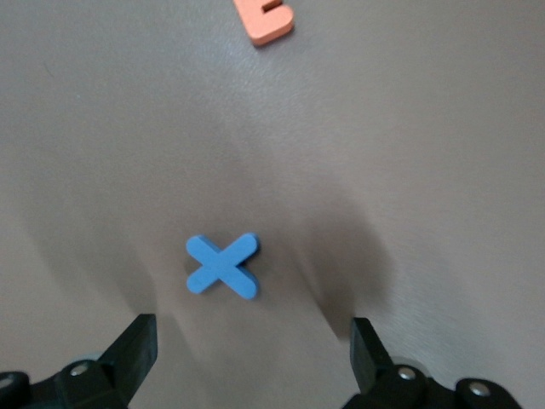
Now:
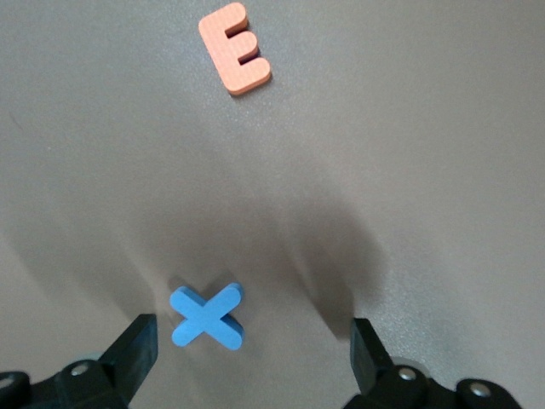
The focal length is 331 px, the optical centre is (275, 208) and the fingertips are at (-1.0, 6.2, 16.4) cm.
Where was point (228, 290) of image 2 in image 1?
[245, 239]
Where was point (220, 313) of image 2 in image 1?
[236, 260]
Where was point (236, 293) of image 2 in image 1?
[252, 241]
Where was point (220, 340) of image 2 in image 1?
[234, 288]
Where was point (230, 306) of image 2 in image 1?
[246, 253]
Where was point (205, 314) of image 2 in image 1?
[220, 261]
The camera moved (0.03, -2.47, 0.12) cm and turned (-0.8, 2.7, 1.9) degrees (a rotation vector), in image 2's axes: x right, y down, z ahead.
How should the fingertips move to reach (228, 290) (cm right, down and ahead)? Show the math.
Same point in image 1: (245, 239)
Lens distortion: small
With the camera's turn undone = (245, 239) rotated by (0.8, -2.7, -1.9) degrees = (230, 236)
Shift in y = 236 - 290 = -54 px
Pixels from centre = 236 - 208 = 28 px
Depth = (focal length * move down - pixels from centre * move ahead) / shift = (331 * (-2.47) - 28 * 0.12) / (-54) = (-817.57 - 3.36) / (-54) = -820.93 / (-54) = 15.2 cm
Right of the camera = (x - centre x) * depth / focal length = (228 - 275) * 15.2 / 331 = -2.2 cm
Down from the camera = (y - centre y) * depth / focal length = (290 - 208) * 15.2 / 331 = 3.8 cm
Offset = (right, down, depth) - fingertips = (-2.2, 3.8, 15.2) - (-1.0, 6.2, 16.4) = (-1.2, -2.4, -1.2) cm
Between the fingers? no
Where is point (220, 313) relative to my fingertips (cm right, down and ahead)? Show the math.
Same point in image 1: (236, 260)
Lens distortion: small
With the camera's turn undone = (236, 260) rotated by (0.8, -2.7, -1.9) degrees = (222, 257)
Shift in y = 257 - 313 = -56 px
Pixels from centre = 257 - 208 = 49 px
Depth = (focal length * move down - pixels from centre * move ahead) / shift = (331 * (-2.47) - 49 * 0.12) / (-56) = (-817.57 - 5.88) / (-56) = -823.45 / (-56) = 14.7 cm
Right of the camera = (x - centre x) * depth / focal length = (220 - 275) * 14.7 / 331 = -2.4 cm
Down from the camera = (y - centre y) * depth / focal length = (313 - 208) * 14.7 / 331 = 4.7 cm
Offset = (right, down, depth) - fingertips = (-2.4, 4.7, 14.7) - (-1.0, 6.2, 16.4) = (-1.4, -1.5, -1.7) cm
Between the fingers? maybe
